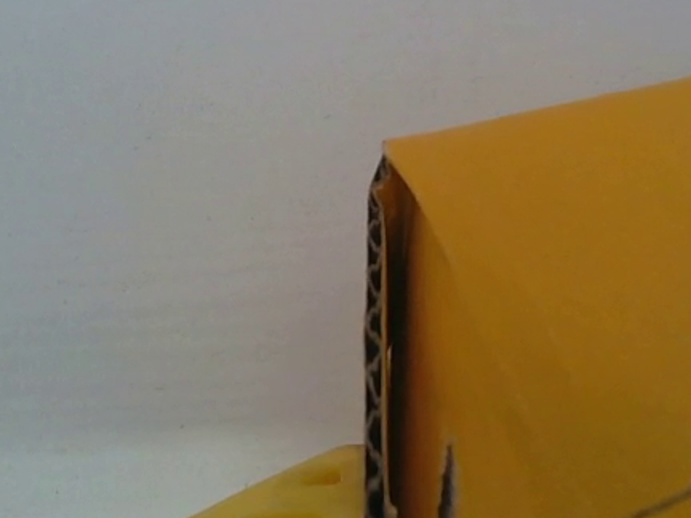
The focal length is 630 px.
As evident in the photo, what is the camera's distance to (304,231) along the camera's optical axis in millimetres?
150

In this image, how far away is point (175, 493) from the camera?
0.144 meters

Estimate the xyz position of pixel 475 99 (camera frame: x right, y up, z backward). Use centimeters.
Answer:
(3.2, 3.9, -15.3)

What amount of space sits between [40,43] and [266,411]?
0.104 m

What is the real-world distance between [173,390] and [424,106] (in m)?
0.090

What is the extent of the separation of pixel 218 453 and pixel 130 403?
23mm

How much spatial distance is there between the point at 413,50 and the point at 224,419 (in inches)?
3.91

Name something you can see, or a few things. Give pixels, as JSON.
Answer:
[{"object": "paper box", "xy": [653, 325]}]

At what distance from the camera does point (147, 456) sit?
14.5 centimetres

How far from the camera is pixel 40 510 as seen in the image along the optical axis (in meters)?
0.144

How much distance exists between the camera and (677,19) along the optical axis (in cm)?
15.4

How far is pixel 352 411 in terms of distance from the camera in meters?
0.145

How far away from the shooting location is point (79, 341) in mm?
148

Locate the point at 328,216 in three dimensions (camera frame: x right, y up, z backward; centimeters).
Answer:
(-0.4, 1.0, -15.0)

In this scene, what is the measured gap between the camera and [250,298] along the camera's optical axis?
148mm
